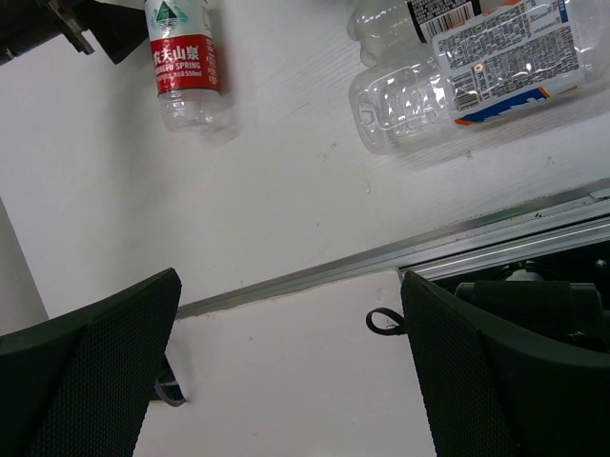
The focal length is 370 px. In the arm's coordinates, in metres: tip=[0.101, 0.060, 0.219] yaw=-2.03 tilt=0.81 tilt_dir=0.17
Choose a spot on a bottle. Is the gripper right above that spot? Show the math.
Bottle: at (178, 23)
Going straight down, the gripper lands at: (427, 200)
Offset right in the picture ≈ -0.236 m
Offset up in the picture ≈ 0.159 m
Picture right, in the arm's axes = (cos(yaw), sin(yaw)) = (cos(-2.03), sin(-2.03)) = (-0.443, -0.896)
Picture up, in the arm's axes = (-sin(yaw), cos(yaw)) = (0.896, -0.443)
Move = offset right * picture right + offset up * picture up = -0.236 * (-0.443, -0.896) + 0.159 * (0.896, -0.443) = (0.247, 0.141) m
Target = tip + move = (0.101, 0.060) + (0.247, 0.141) = (0.348, 0.201) m
Length of the move = sqrt(0.247^2 + 0.141^2) = 0.284 m
Lined up (within 0.02 m)? 0.284 >= 0.02, so no
